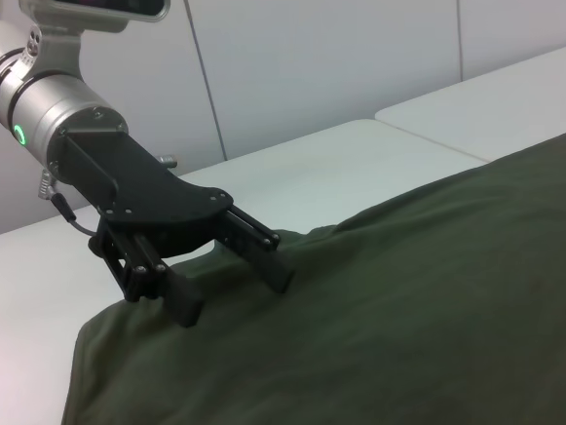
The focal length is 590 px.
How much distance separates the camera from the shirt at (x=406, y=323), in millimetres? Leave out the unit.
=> 425
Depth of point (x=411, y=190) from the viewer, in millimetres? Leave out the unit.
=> 601
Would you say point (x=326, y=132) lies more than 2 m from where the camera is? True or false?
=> False.
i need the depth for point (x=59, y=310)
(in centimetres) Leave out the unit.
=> 53.3
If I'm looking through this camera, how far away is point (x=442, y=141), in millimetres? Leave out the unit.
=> 712
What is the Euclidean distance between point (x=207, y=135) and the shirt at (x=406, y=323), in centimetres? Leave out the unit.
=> 50.1
